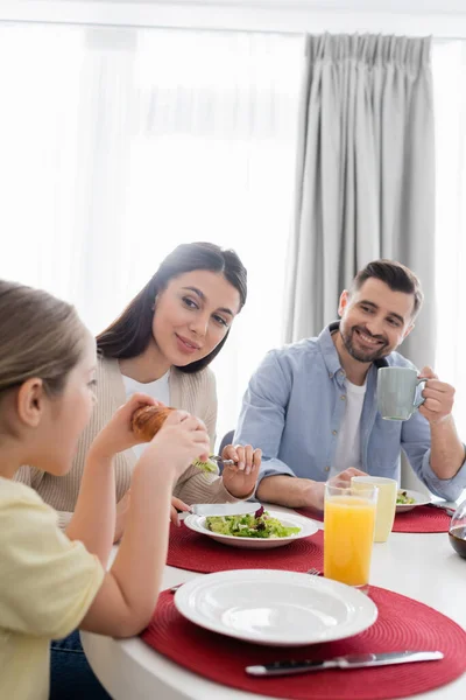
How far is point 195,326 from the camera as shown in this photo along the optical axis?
5.53ft

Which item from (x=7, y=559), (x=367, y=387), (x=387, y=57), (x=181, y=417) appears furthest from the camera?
(x=387, y=57)

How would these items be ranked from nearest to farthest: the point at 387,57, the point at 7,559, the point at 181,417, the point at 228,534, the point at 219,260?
the point at 7,559
the point at 181,417
the point at 228,534
the point at 219,260
the point at 387,57

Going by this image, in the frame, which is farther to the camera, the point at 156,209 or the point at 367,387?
the point at 156,209

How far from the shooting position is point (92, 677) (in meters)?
1.11

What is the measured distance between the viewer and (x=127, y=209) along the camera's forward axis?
11.2 feet

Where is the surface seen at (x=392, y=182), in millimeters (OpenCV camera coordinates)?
(795, -836, 3309)

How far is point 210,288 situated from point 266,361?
22.2 inches

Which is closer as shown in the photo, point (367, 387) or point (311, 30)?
point (367, 387)

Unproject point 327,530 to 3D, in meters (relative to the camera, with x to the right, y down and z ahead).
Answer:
(0.15, 0.29, 1.05)

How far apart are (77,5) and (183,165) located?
911mm

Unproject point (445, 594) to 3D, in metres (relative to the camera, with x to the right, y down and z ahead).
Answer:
(0.32, 0.37, 1.01)

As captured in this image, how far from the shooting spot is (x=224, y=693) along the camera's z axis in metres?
0.67

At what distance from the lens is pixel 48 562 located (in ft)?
2.42

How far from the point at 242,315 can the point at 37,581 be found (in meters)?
2.71

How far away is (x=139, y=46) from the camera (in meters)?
3.40

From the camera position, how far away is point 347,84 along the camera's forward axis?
10.8 ft

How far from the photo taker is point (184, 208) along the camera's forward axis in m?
3.43

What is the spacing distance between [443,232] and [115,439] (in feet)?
9.42

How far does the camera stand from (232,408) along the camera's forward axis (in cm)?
337

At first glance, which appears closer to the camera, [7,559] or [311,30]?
[7,559]

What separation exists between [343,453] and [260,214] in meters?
1.67

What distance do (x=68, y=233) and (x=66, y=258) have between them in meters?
0.13
